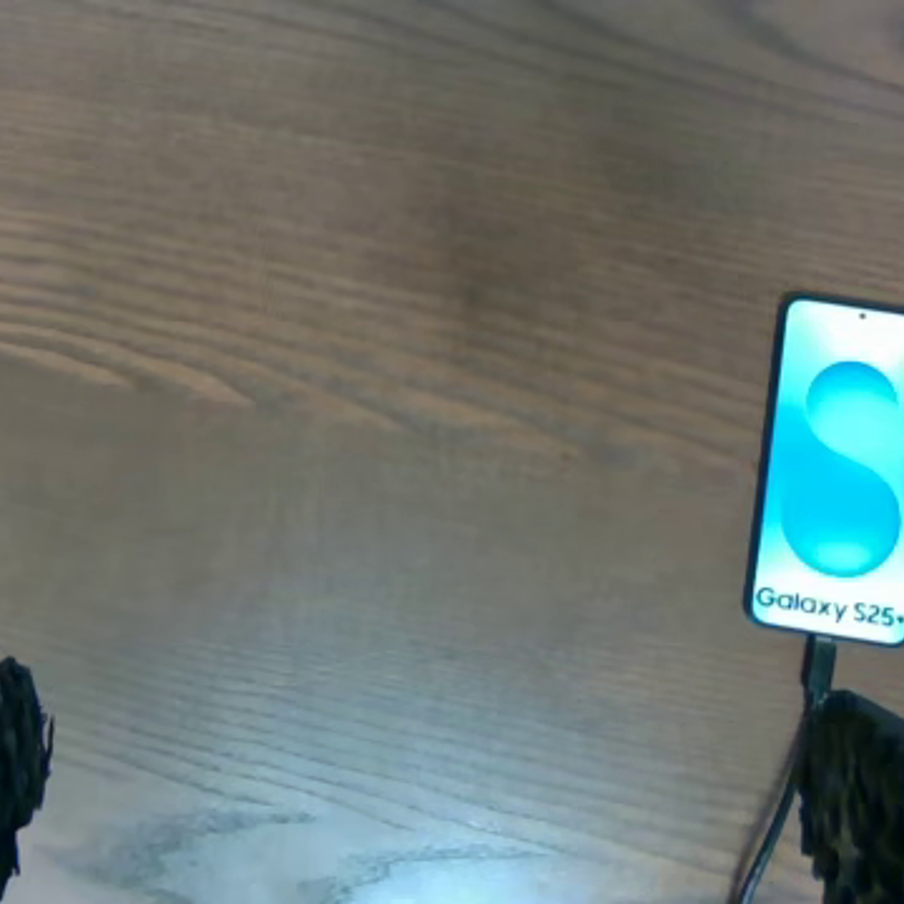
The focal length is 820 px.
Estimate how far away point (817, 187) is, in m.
0.404
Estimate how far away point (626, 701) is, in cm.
37.5
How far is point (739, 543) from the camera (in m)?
0.383
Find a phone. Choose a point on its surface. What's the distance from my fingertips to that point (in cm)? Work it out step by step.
Where the fingertips would meet: pixel (415, 741), depth ≈ 9.5 cm
Phone: pixel (850, 423), depth ≈ 38.0 cm
Forward = object depth - fingertip depth = 38.0 - 9.5 = 28.5 cm
Right of the fingertips ≈ 20.0 cm
Down from the fingertips ≈ -4.8 cm
Straight-line distance = √(forward² + right² + down²) = √(28.5² + 20.0² + (-4.8)²) = 35.1 cm
